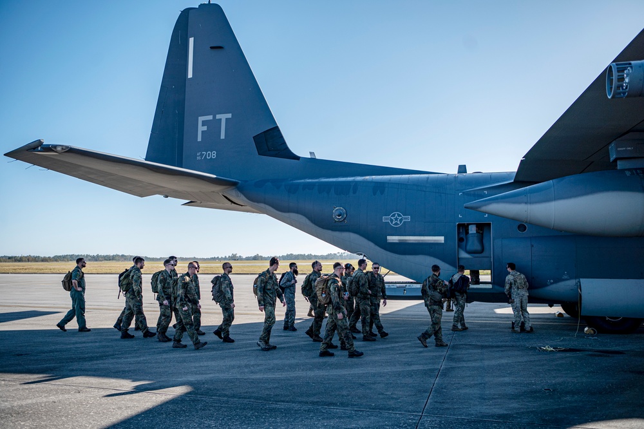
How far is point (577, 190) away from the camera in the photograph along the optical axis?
8.46m

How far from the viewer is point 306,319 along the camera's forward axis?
13.7 m

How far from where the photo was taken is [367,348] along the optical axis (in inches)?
345

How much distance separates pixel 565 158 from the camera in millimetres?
9633

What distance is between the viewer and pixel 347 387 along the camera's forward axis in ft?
19.6

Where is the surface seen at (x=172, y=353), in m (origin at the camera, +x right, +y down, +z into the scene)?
(-2.68, 2.50, 8.42)

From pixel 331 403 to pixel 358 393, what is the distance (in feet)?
1.68

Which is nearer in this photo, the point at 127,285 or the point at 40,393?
the point at 40,393

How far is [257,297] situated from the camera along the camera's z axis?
8945 mm

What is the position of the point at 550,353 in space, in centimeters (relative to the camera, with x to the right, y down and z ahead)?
(388, 237, 798)

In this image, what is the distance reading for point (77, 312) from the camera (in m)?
11.2

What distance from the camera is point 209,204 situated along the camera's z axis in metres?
14.9

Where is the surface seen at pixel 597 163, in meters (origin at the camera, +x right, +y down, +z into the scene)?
(5.87, -1.08, 10.00)

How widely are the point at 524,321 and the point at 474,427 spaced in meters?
6.80

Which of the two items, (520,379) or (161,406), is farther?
(520,379)

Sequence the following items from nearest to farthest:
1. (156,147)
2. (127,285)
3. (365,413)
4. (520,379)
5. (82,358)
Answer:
(365,413)
(520,379)
(82,358)
(127,285)
(156,147)

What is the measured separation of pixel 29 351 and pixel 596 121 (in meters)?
10.6

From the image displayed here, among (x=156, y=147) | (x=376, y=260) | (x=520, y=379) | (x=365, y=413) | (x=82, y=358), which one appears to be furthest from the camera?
(x=156, y=147)

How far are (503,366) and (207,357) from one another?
482cm

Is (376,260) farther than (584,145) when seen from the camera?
Yes

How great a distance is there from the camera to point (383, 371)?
6816 mm

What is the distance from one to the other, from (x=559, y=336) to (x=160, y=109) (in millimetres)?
13038

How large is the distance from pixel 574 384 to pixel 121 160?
9448 millimetres
